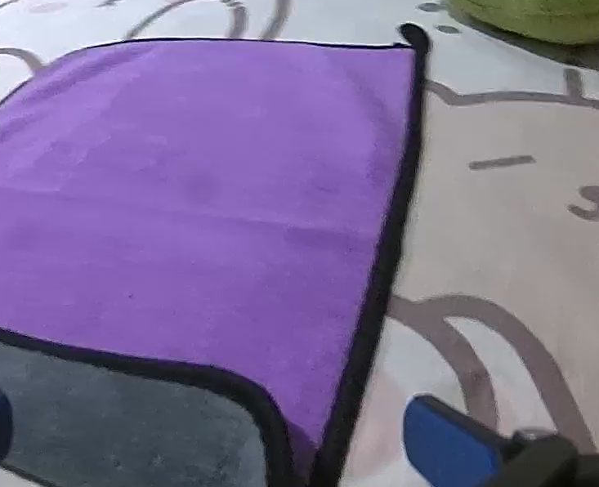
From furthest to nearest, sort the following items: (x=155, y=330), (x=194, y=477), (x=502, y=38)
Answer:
(x=502, y=38) → (x=155, y=330) → (x=194, y=477)

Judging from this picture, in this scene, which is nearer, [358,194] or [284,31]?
[358,194]

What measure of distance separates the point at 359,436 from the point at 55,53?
0.411 meters

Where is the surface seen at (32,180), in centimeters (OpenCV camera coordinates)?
(-14.5, -3.5, 30.8)

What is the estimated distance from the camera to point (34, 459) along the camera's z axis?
181mm

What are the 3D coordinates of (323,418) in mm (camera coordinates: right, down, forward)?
(9, 57, 195)

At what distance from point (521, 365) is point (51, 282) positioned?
7.71 inches

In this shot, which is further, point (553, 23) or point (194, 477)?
point (553, 23)

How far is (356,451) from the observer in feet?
0.619

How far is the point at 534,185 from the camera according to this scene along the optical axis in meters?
0.280

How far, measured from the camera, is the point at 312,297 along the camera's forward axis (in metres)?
0.234

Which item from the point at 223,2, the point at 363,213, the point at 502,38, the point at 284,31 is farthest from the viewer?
the point at 223,2

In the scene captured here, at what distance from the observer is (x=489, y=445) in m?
0.100

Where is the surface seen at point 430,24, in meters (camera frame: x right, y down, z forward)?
(0.100, -0.160, 0.422)

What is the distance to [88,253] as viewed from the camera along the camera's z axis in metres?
0.262

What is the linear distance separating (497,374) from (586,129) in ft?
0.583

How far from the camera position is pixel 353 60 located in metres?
0.377

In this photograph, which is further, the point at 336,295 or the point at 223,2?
the point at 223,2

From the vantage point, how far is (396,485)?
0.179 metres

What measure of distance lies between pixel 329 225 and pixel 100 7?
1.293ft

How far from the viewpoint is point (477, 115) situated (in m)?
0.328

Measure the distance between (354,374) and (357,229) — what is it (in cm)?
7.4

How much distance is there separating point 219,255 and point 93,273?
56 millimetres
